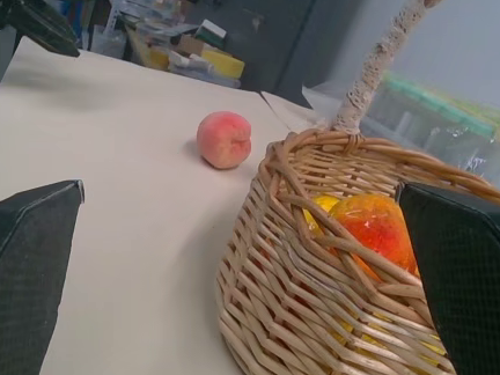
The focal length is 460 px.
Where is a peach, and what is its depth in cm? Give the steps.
Position in the image: (222, 134)
Opposite edges: (223, 111), (223, 168)
Size in pixels = 168 - 111 = 57 px
Physical size ≈ 5.6 cm
Depth = focal length × physical size / size in pixels = 460 × 5.6 / 57 = 45.2 cm
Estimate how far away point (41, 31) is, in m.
0.439
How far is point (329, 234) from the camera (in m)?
0.192
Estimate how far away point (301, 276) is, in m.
0.195
